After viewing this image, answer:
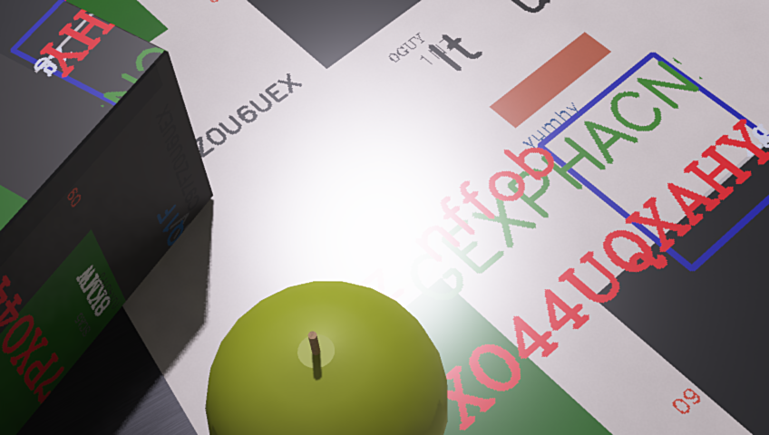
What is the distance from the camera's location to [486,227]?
46.3cm

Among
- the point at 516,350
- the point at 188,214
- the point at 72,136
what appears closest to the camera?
the point at 72,136

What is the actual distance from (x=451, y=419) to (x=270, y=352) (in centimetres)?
8.5

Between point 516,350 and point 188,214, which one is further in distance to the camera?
point 188,214

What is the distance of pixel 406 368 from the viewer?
36.8 centimetres

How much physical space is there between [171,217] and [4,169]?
84mm

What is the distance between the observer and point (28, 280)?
0.393 m

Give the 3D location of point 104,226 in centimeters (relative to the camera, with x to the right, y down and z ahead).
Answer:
(-9.3, 0.3, 41.8)

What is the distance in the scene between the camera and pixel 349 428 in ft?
1.169

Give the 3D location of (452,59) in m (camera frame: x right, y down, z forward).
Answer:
(0.027, -0.063, 0.506)

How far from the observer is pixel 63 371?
0.436 meters

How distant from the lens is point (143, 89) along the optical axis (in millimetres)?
402

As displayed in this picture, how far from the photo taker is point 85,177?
0.395m

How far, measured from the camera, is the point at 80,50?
406mm

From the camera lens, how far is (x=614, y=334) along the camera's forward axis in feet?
1.433

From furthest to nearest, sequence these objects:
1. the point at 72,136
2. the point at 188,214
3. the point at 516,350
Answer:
1. the point at 188,214
2. the point at 516,350
3. the point at 72,136

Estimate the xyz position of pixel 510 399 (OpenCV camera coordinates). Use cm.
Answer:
(4.2, 6.1, 42.6)

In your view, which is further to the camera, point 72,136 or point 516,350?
point 516,350

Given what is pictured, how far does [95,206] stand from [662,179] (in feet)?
0.677

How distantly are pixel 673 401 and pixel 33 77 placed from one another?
9.24 inches

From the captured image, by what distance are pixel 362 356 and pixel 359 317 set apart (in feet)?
0.044

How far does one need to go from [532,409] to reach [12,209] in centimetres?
18.0
